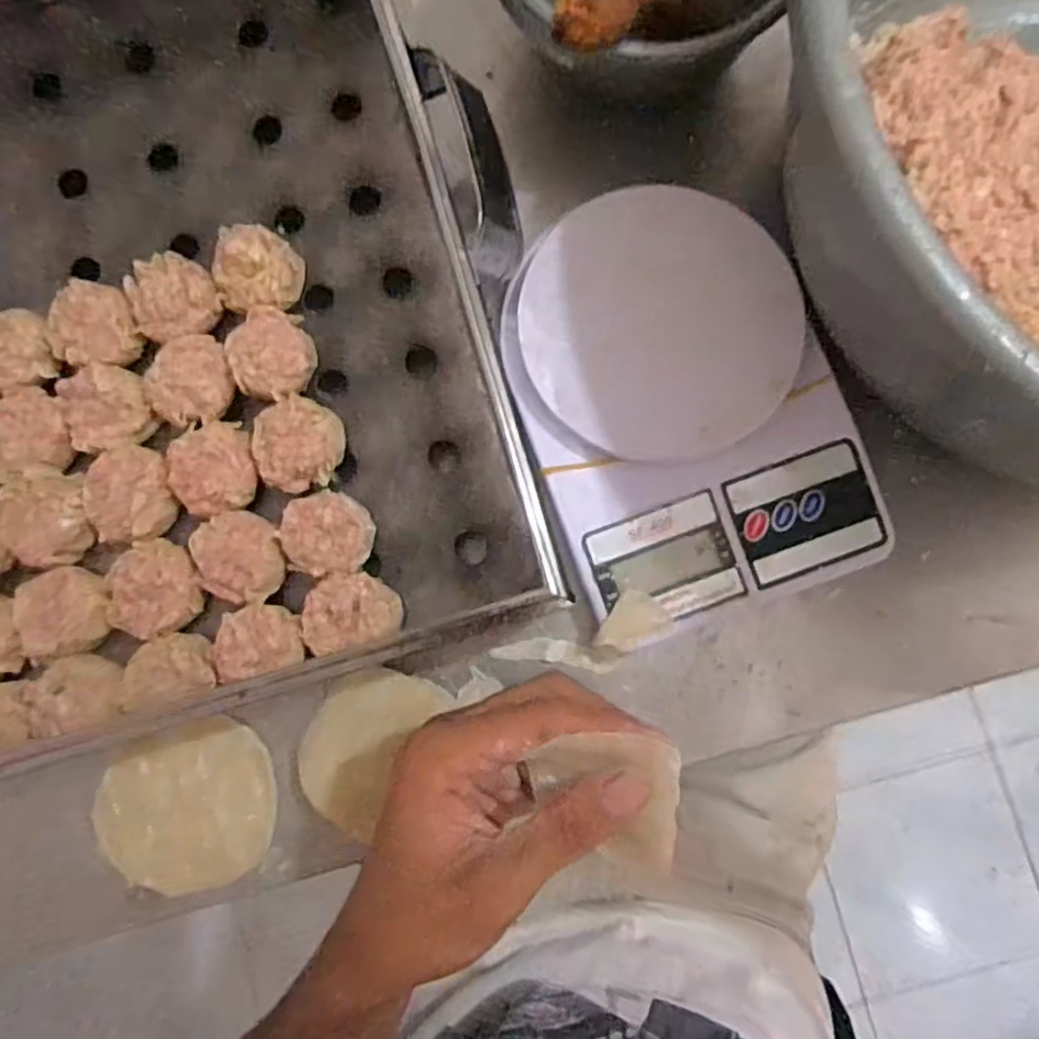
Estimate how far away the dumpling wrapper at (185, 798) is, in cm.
36.8
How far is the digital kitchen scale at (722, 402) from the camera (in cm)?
35.0
